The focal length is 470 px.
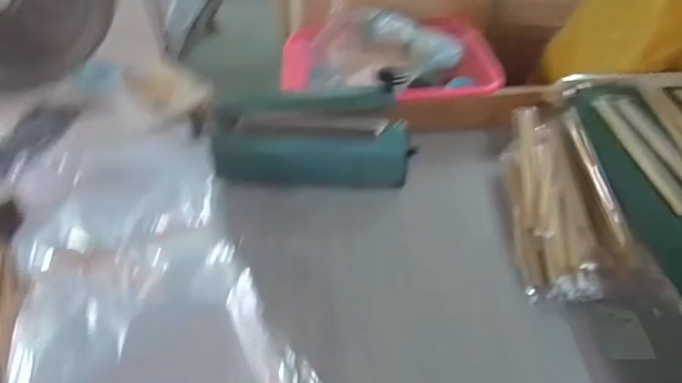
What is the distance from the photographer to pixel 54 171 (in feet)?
2.027

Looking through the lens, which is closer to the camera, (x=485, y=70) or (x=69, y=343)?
(x=69, y=343)

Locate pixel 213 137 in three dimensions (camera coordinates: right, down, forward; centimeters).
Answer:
(-18.5, -7.8, 67.6)

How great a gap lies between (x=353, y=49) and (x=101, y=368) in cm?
63.9

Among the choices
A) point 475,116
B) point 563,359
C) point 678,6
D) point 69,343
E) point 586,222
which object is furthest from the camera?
point 475,116

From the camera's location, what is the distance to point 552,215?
58.3 cm

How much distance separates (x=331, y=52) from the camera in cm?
86.2

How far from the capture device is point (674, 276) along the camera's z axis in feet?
1.593

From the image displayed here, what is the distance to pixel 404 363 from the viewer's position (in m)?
0.517

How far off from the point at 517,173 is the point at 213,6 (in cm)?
176.1

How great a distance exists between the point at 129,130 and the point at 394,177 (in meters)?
0.396

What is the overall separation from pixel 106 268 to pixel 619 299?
592 millimetres

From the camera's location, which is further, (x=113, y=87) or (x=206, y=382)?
(x=113, y=87)

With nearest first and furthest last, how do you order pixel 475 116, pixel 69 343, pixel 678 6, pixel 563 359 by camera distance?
1. pixel 69 343
2. pixel 563 359
3. pixel 678 6
4. pixel 475 116

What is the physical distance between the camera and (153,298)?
48.8cm

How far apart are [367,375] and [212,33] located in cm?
206.1

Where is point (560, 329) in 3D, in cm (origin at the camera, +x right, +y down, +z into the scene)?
(25.0, 15.7, 53.0)

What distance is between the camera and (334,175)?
0.708 meters

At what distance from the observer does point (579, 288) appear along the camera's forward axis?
0.538m

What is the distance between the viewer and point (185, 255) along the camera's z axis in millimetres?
527

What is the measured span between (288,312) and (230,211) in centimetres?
18.5

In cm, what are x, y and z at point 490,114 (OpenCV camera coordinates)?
(25.6, -13.2, 79.8)

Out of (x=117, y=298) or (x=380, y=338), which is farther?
(x=380, y=338)
